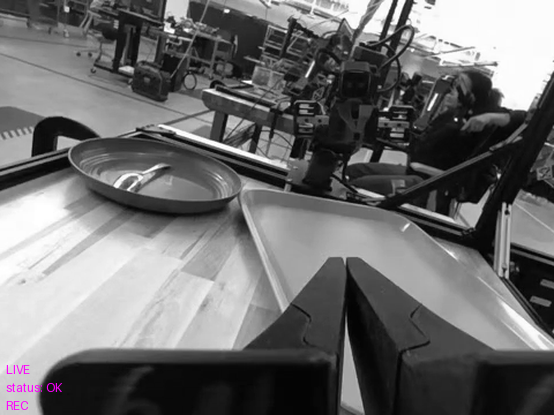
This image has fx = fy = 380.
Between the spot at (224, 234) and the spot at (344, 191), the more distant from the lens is the spot at (344, 191).
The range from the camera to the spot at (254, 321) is 37.4 cm.
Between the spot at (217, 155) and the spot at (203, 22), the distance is 469.2 cm.
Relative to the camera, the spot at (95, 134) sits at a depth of 64.3 cm.
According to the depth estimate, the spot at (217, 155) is 81.1 cm from the camera.
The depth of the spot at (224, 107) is 182.1 cm.
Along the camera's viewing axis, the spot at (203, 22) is 485.6 cm out.
